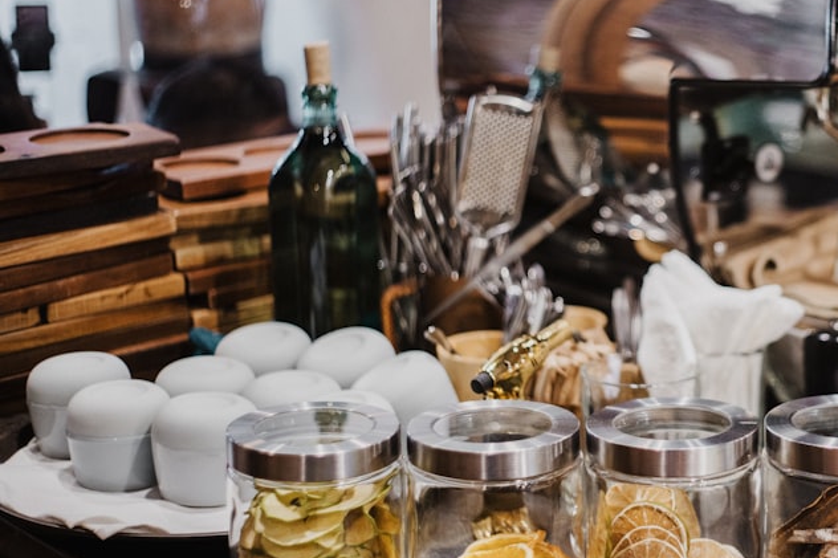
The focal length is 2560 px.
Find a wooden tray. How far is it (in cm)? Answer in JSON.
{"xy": [244, 165], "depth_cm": 214.4}
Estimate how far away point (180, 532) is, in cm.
173.5
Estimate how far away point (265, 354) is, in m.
1.888
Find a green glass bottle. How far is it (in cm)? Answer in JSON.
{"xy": [324, 218], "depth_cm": 202.6}
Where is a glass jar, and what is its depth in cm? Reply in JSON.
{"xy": [497, 512], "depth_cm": 165.6}
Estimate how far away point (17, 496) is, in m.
1.788
